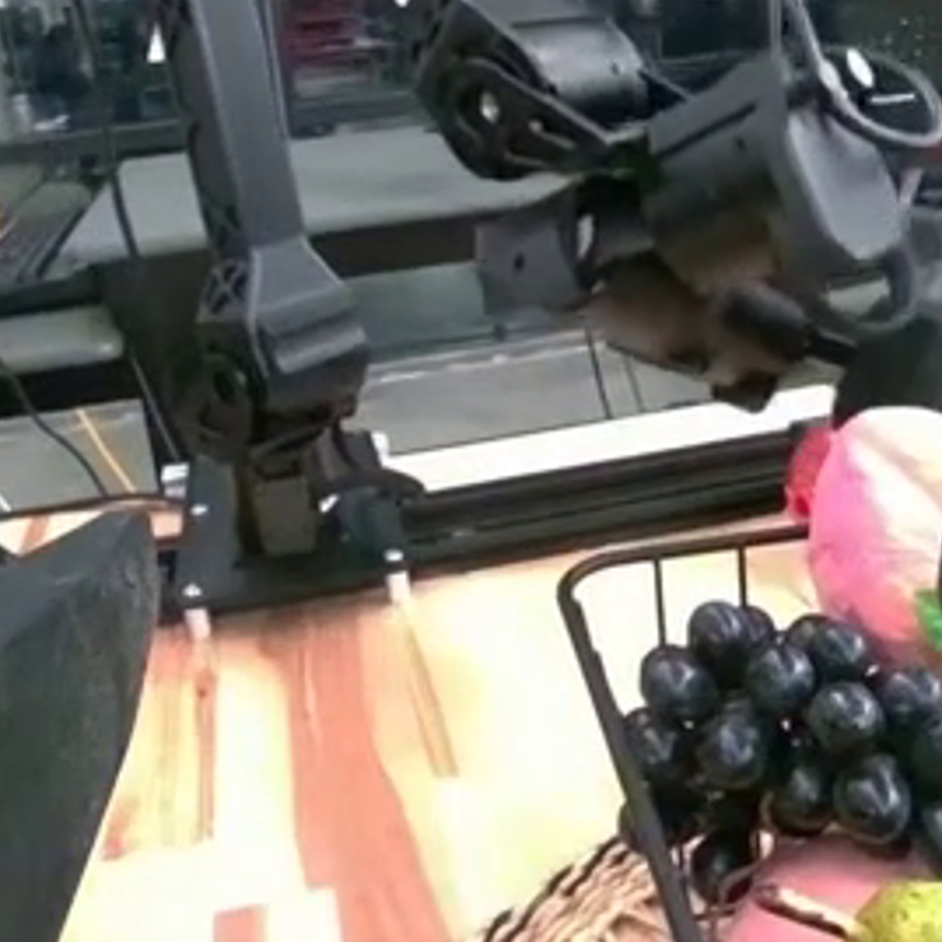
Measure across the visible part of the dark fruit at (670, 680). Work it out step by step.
True size ≈ 2.6 cm
Edges: (646, 656), (705, 716)
Size in the image = √((705 - 646)² + (716 - 656)²) = 84 px
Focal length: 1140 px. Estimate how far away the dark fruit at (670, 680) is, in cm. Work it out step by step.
Depth = focal length × true size / size in the image = 1140 × 2.6 / 84 = 35.3 cm
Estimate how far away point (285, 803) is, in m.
0.45
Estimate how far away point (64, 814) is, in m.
0.09
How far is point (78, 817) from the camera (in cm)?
8.9
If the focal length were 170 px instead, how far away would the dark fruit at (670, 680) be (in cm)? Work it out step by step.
Depth = focal length × true size / size in the image = 170 × 2.6 / 84 = 5.3 cm
